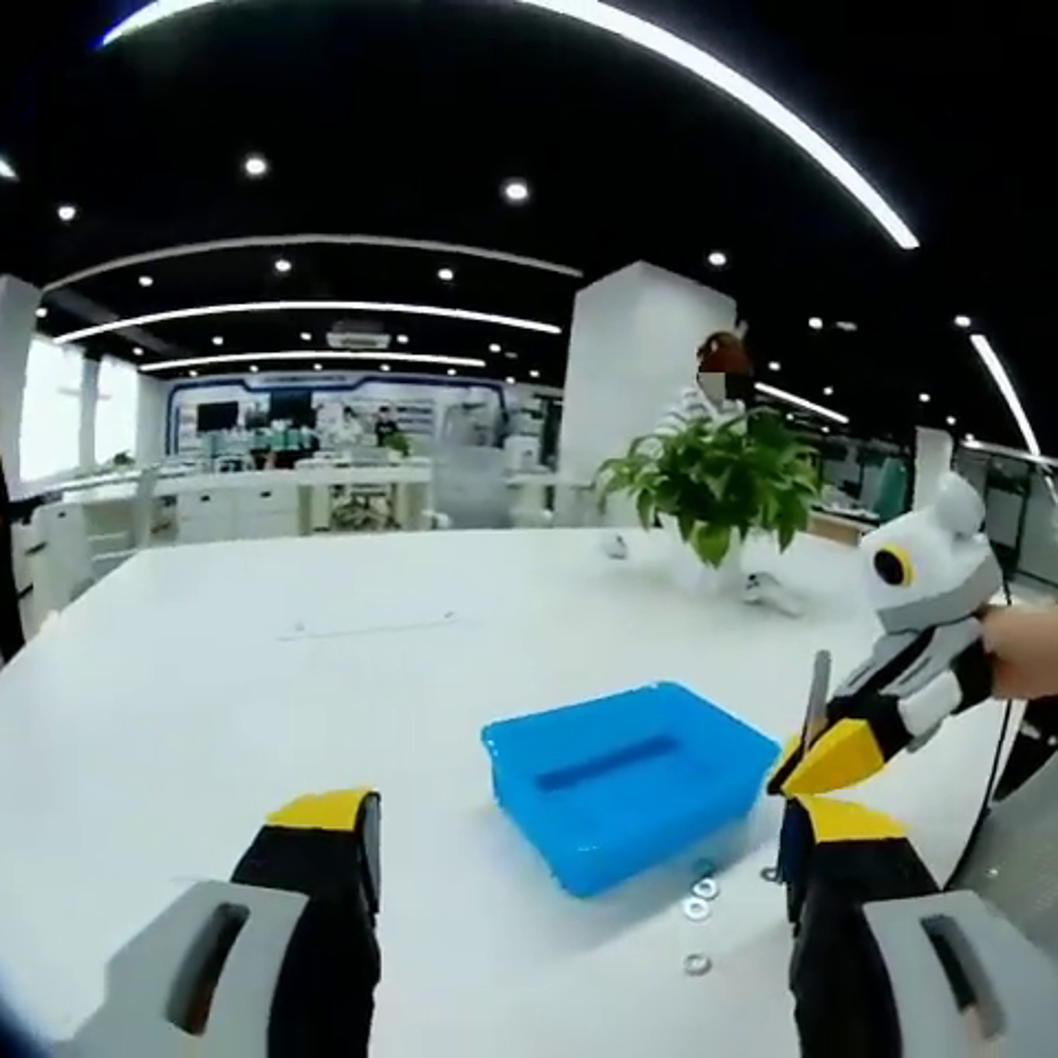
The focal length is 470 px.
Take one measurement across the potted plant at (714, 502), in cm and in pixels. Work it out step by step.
Actual span: about 25.8 cm
Endpoints: (692, 421), (733, 566)
Span in pixels = sqrt((733 - 692)^2 + (566 - 421)^2) = 151 px
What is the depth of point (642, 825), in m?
0.211
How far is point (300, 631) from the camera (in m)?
0.484
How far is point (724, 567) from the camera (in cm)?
78.0
